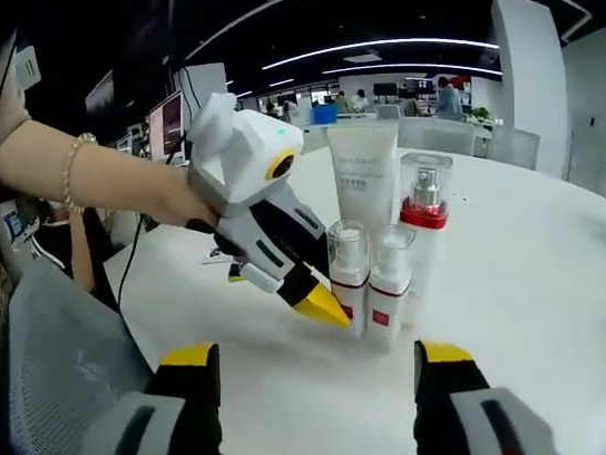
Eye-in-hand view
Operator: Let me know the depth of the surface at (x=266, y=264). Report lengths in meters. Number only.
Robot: 0.166
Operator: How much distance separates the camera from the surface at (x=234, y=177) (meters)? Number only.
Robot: 0.143
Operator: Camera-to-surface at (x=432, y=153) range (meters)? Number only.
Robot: 0.879
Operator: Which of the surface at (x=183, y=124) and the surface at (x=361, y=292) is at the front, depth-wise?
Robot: surface at (x=361, y=292)
